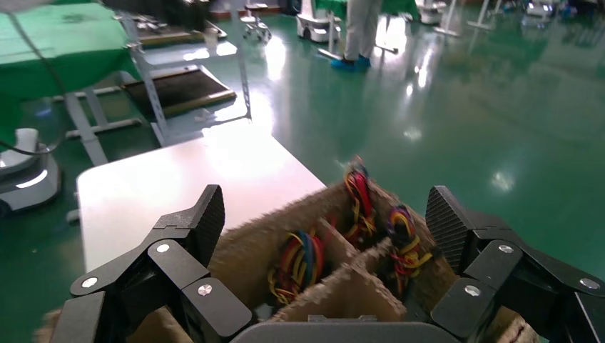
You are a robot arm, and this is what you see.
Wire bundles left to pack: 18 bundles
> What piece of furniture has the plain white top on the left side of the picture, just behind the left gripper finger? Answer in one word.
Table
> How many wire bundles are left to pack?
18 bundles
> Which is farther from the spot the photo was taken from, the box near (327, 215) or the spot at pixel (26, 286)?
the spot at pixel (26, 286)
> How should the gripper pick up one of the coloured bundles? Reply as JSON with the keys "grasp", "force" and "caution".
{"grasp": "close the fingers around the middle of one bundle", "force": "gentle", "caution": "lift slowly so it does not snag on the cardboard dividers"}
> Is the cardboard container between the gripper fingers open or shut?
It is open at the top.
